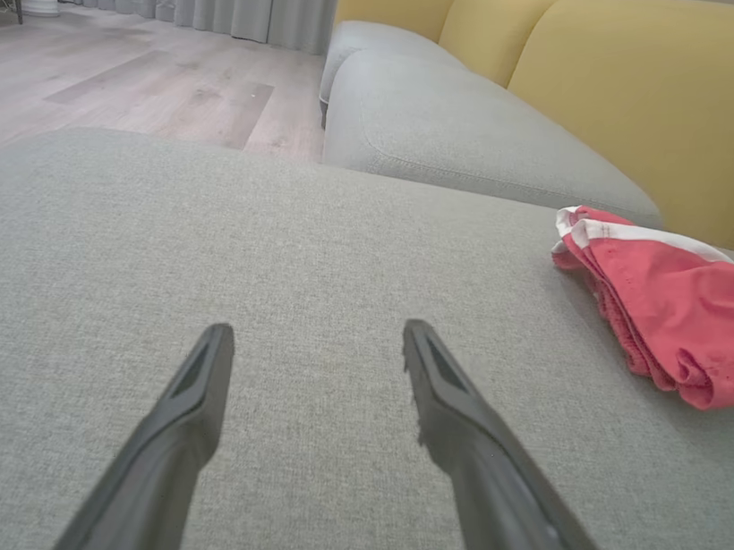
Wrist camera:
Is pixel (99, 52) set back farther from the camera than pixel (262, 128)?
yes
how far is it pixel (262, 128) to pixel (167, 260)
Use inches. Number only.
62.7
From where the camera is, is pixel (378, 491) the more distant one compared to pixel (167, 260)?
no
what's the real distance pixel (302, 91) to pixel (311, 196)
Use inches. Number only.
87.4
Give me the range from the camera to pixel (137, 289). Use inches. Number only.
9.3
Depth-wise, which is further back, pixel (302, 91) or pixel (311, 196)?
pixel (302, 91)
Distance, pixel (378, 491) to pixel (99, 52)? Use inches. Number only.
108.5
